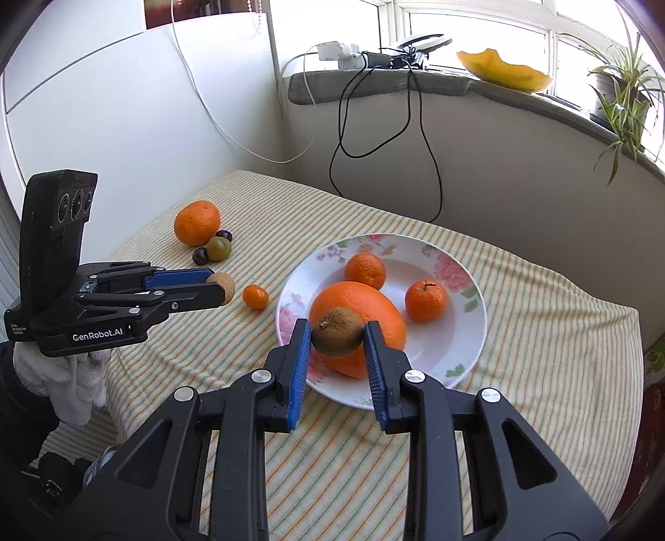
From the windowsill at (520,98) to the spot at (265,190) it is 19 in.
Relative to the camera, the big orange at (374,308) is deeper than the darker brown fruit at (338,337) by 2 in.
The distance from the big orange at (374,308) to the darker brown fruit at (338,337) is 2 in.
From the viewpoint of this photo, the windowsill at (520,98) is 10 in away.
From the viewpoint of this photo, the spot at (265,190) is 17 in away.
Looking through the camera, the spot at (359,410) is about 7 in away.
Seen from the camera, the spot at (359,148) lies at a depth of 21 in.
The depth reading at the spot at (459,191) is 18 in.
